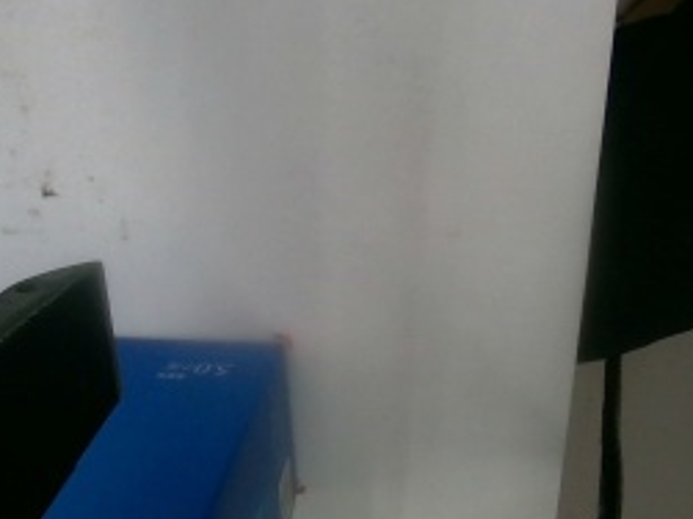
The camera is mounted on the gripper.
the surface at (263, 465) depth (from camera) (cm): 26.4
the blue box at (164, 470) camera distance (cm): 21.7
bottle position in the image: Not in view
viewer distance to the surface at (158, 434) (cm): 23.7
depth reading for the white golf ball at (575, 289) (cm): No white golf ball in this image
